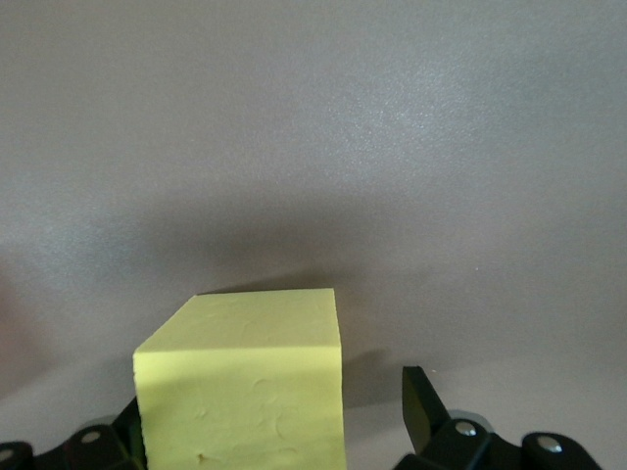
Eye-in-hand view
The left-right offset of the yellow block at (246, 393) with respect to the end effector is 1cm left.
The yellow block at (246, 393) appears at a camera distance of 11cm.
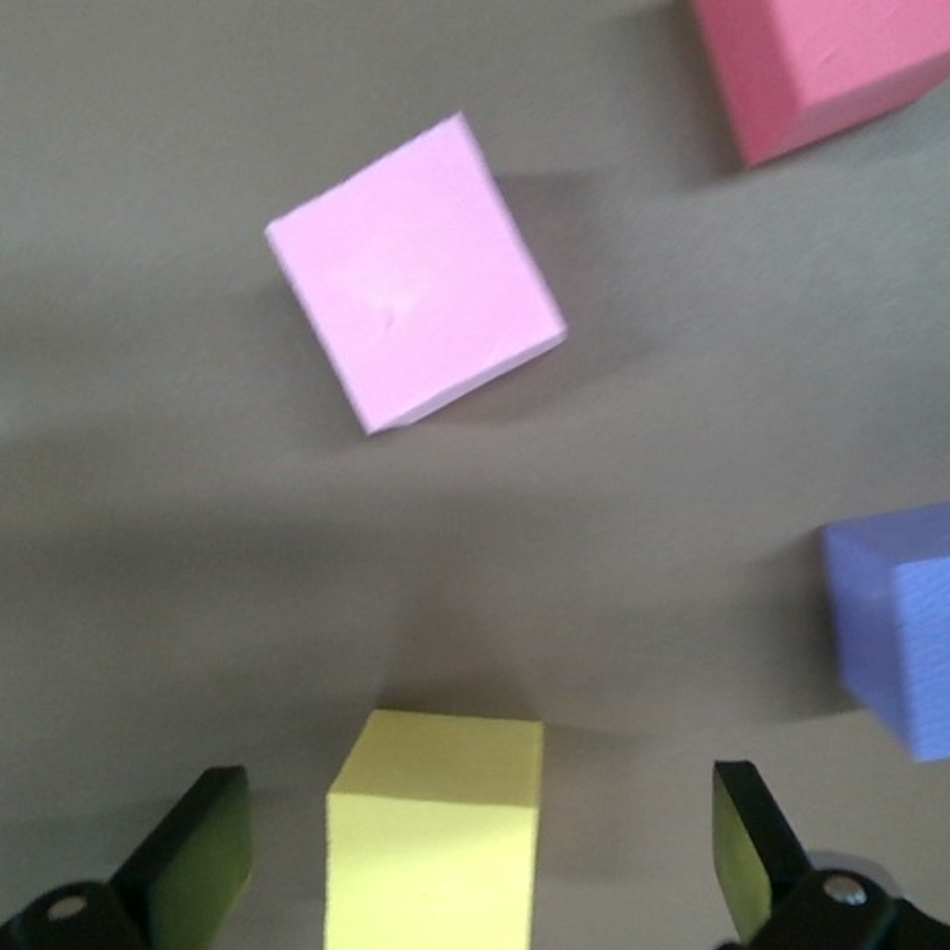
The left-right offset of the yellow cube at (430, 865) with respect to the end effector is 2cm left.
The yellow cube at (430, 865) appears at a camera distance of 23cm.
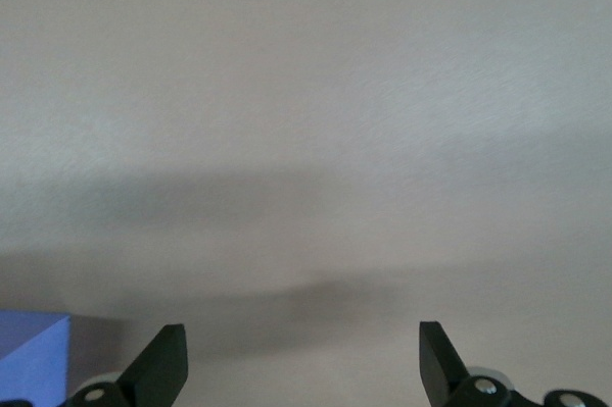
The left-right offset of the purple cube at (32, 359) with respect to the end effector is 14cm left.
The purple cube at (32, 359) appears at a camera distance of 20cm.
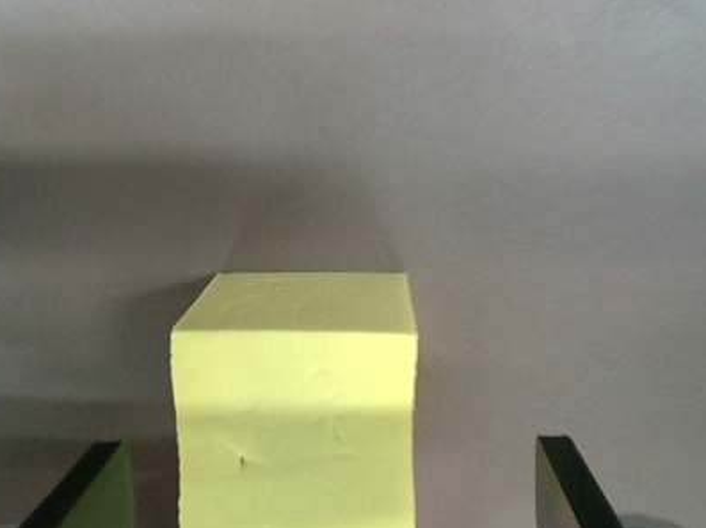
The left-right offset of the yellow cube at (296, 436) with respect to the end effector is 1cm left.
The yellow cube at (296, 436) appears at a camera distance of 17cm.
